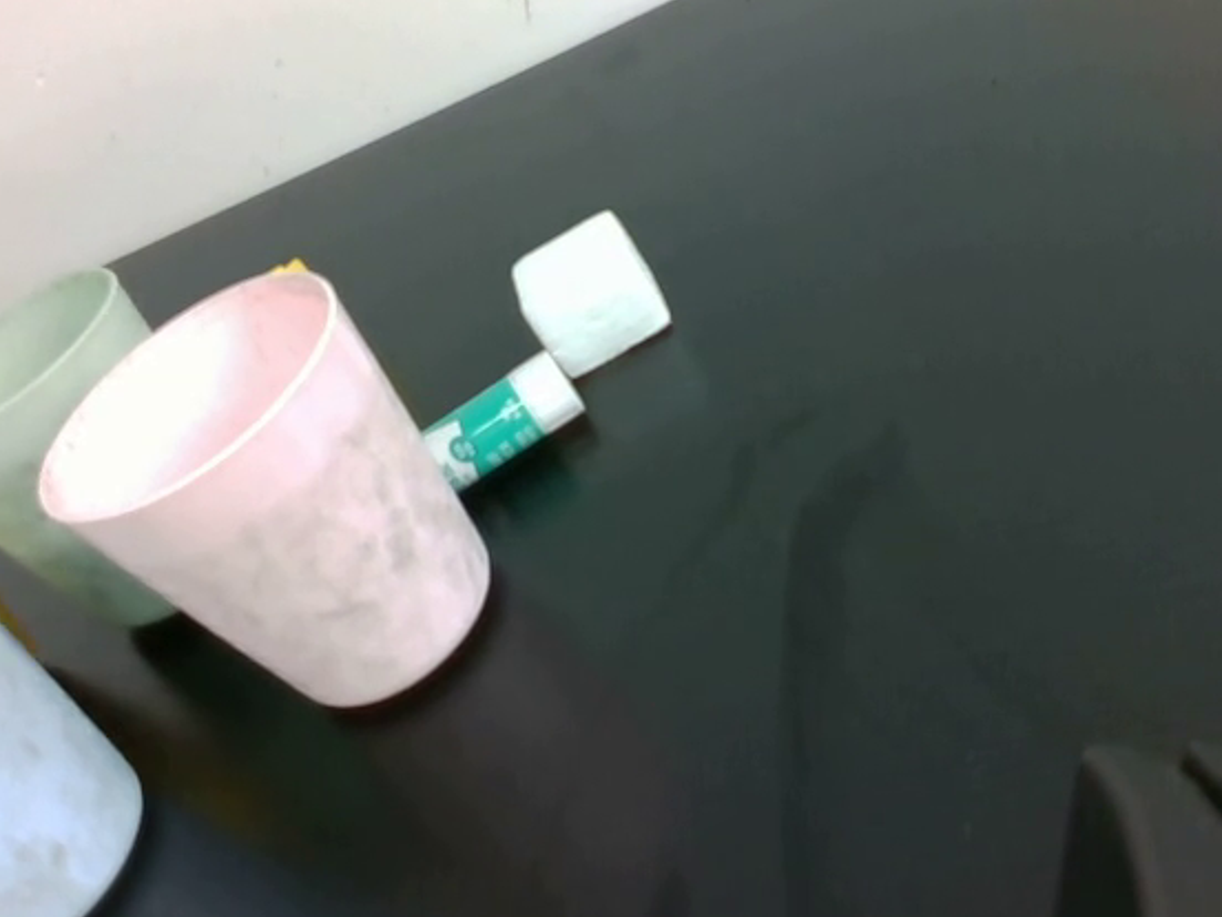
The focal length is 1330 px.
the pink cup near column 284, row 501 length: 9.5 cm
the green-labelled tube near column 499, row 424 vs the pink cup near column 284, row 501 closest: the pink cup
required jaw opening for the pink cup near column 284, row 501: 6.0 cm
